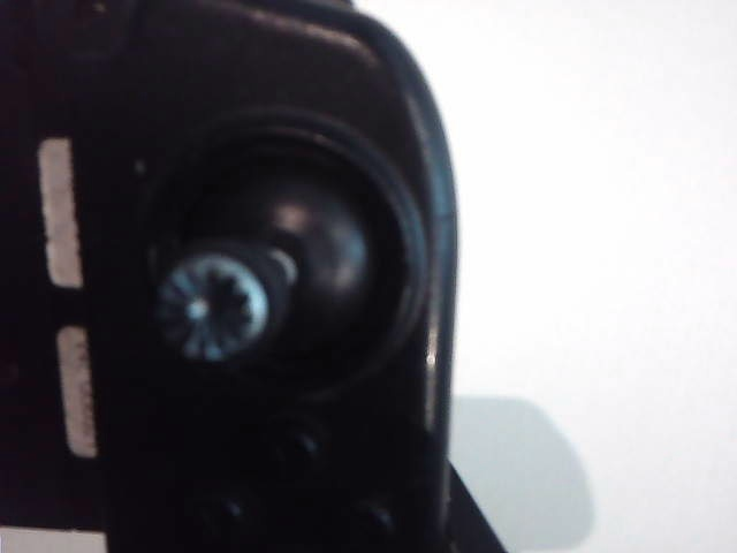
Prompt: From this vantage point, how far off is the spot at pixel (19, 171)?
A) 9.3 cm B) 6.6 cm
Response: B) 6.6 cm

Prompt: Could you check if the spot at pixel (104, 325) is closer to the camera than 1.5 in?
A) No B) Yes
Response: A) No

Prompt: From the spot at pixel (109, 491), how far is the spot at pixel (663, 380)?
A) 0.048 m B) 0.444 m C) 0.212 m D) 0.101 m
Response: D) 0.101 m

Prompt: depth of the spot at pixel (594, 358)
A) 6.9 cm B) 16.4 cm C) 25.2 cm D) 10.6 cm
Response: D) 10.6 cm

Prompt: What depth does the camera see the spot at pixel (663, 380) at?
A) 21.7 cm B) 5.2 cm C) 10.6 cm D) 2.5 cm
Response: C) 10.6 cm

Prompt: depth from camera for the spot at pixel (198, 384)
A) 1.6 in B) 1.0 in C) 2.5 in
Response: C) 2.5 in

